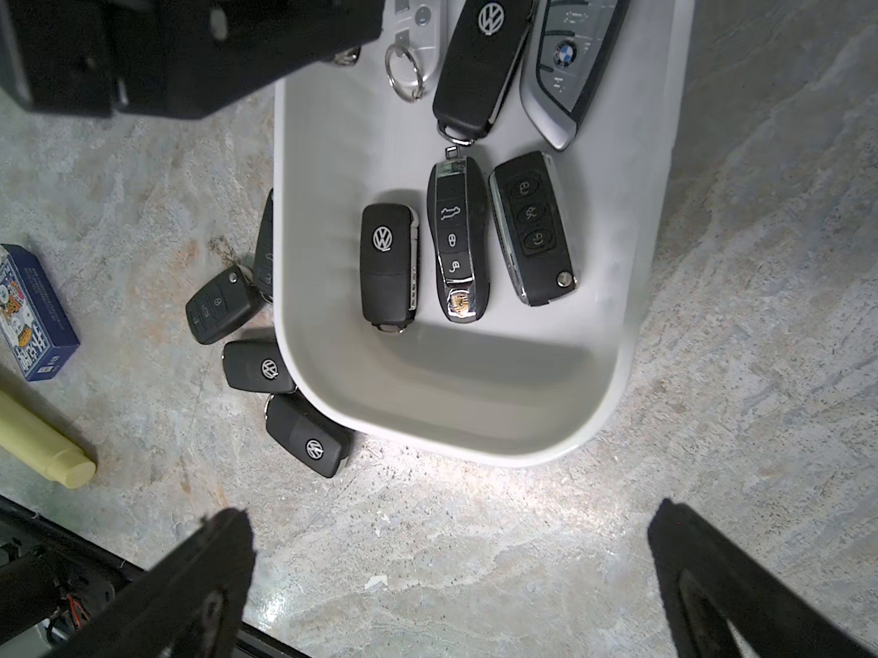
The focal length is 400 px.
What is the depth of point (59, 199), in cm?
35.1
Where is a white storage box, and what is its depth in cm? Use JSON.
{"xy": [501, 389], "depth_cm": 23.0}
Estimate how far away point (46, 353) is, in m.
0.347
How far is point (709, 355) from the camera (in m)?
0.195
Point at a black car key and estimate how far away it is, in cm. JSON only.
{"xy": [521, 183], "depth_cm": 19.7}
